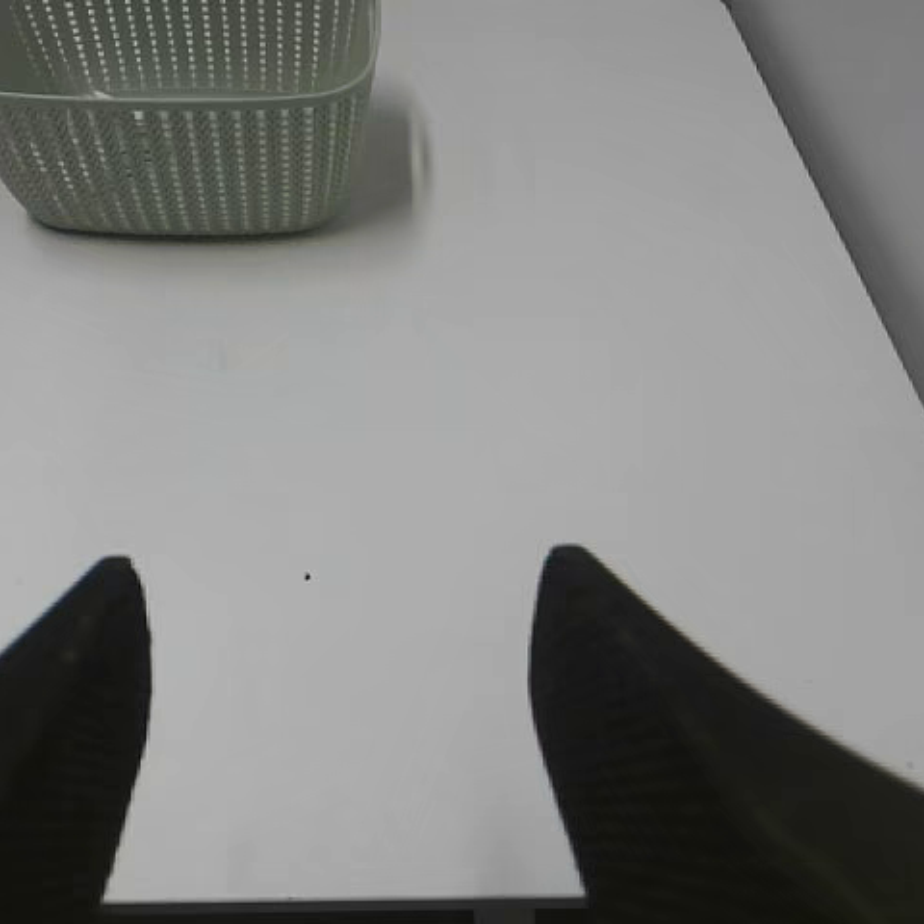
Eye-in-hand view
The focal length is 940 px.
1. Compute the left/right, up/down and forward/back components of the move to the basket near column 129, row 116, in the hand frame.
left by 3.5 in, up by 0.9 in and forward by 13.8 in
